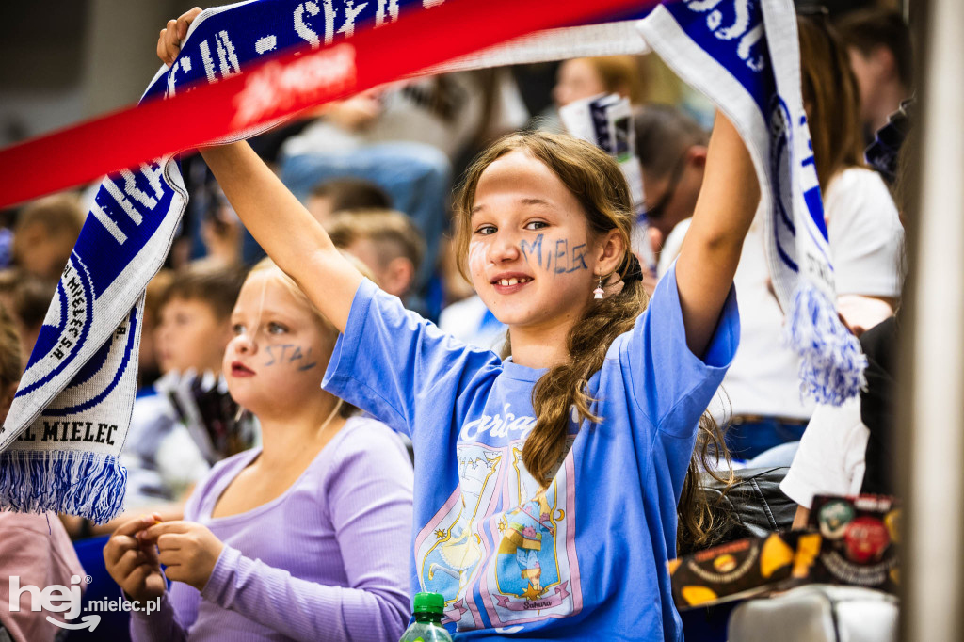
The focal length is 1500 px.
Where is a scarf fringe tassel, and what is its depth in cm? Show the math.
Pixel: (825, 348)
Endpoints: (800, 280), (843, 401)
Apparent size = √((843 - 800)² + (401 - 280)²) = 128 px
True size ≈ 12.0 cm
Depth = focal length · true size / apparent size = 1500 · 12.0 / 128 = 140.6 cm
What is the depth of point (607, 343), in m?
1.750
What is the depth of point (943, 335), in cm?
124.3
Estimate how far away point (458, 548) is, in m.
1.716
